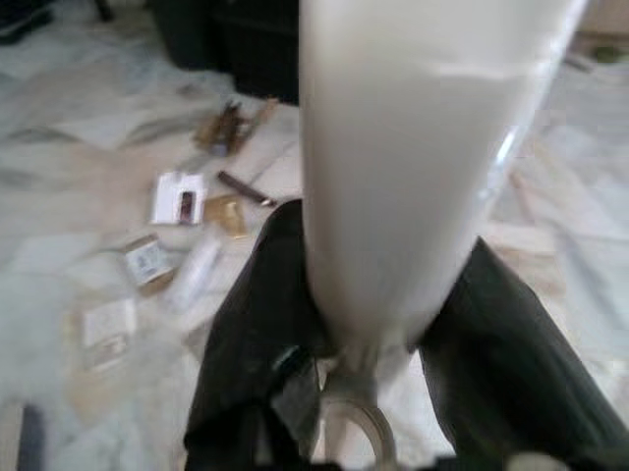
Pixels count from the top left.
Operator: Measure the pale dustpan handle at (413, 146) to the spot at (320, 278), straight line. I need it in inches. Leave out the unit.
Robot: 1.1
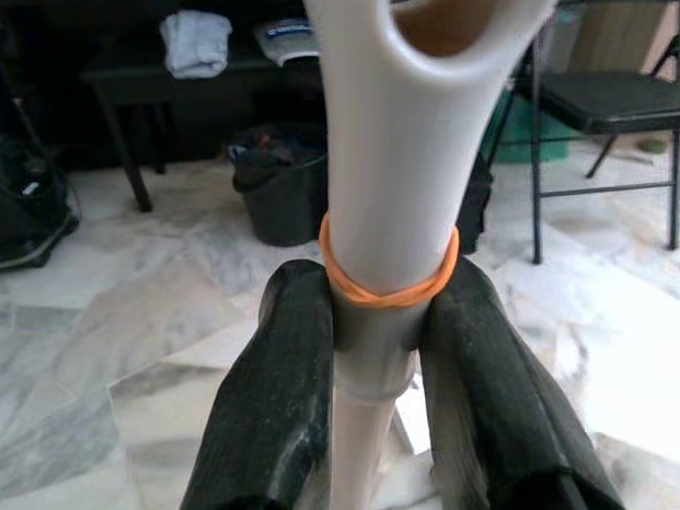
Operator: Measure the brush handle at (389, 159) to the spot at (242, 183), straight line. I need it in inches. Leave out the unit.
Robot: 46.3
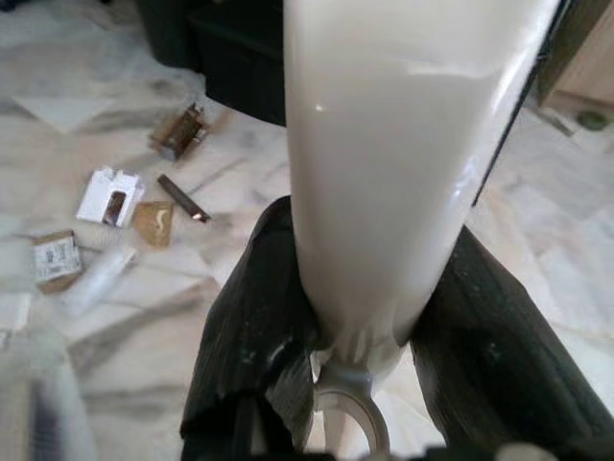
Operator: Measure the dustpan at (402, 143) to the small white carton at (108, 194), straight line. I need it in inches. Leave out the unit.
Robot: 39.4
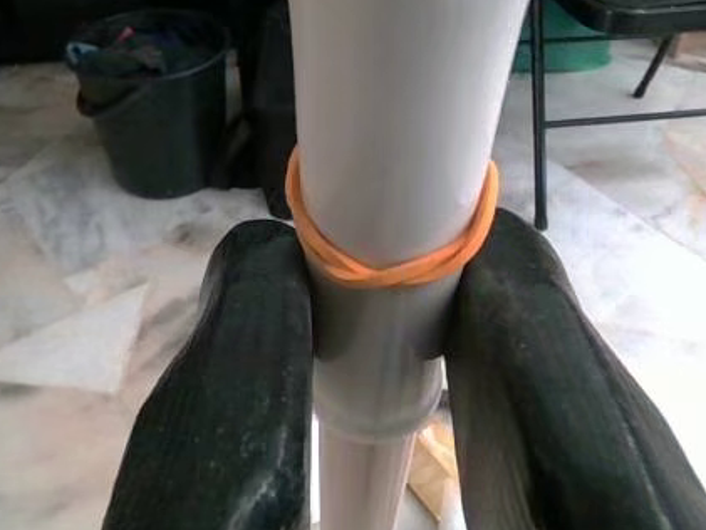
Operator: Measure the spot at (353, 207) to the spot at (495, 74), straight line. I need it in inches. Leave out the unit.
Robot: 0.8
